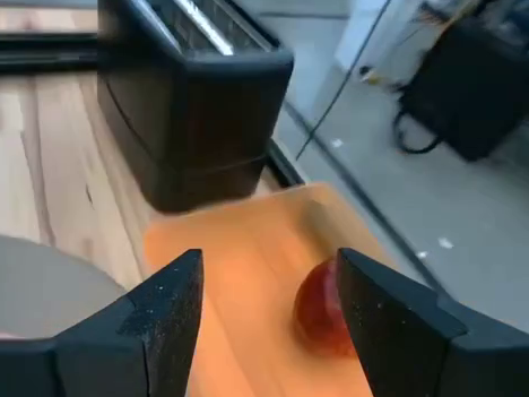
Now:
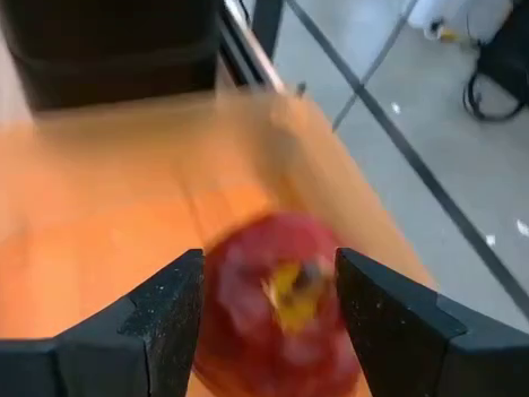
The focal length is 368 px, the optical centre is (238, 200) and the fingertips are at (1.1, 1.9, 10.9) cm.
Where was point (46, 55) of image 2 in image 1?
[177, 167]
